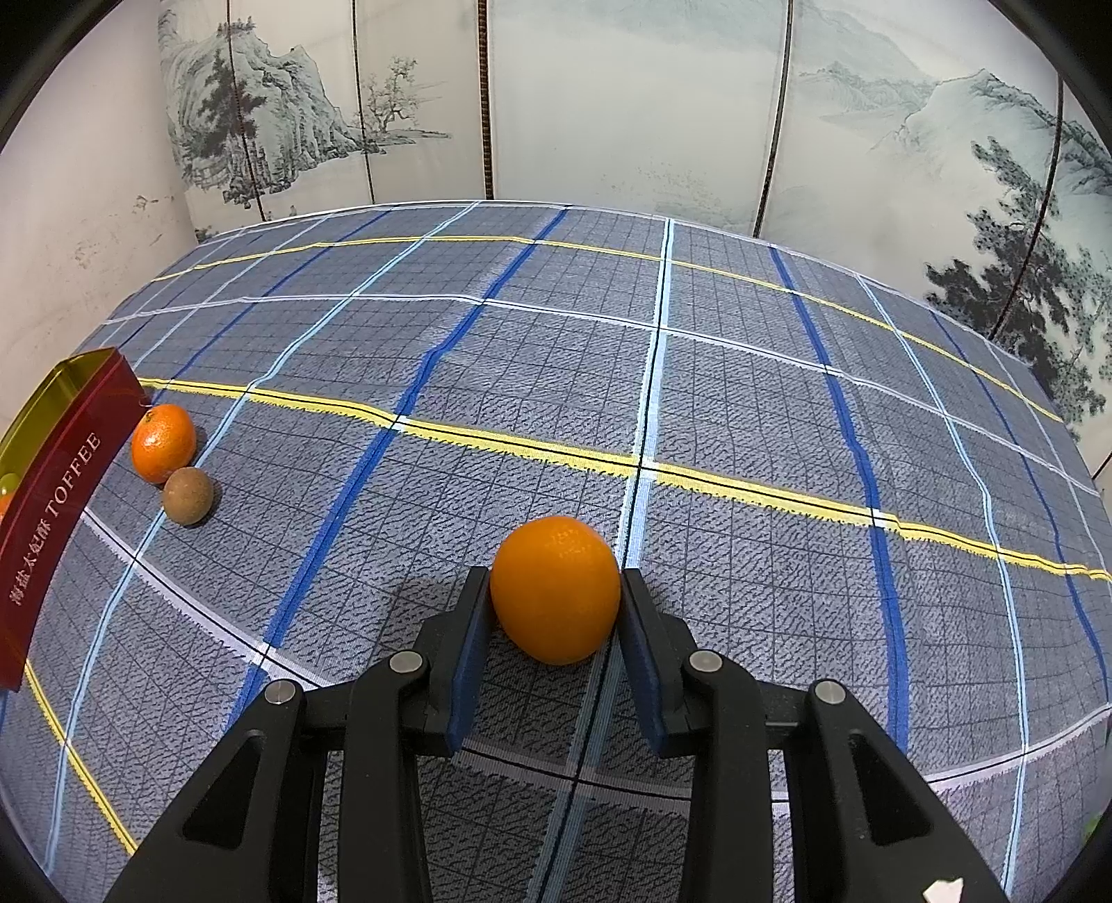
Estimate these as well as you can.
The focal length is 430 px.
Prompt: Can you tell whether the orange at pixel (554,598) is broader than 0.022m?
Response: yes

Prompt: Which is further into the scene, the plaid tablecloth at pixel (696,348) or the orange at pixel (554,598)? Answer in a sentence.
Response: Of the plaid tablecloth at pixel (696,348) and the orange at pixel (554,598), the more distant from the viewpoint is the plaid tablecloth.

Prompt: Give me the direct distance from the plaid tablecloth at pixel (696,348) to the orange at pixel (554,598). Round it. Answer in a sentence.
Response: Between the plaid tablecloth at pixel (696,348) and the orange at pixel (554,598), the distance is 17cm.

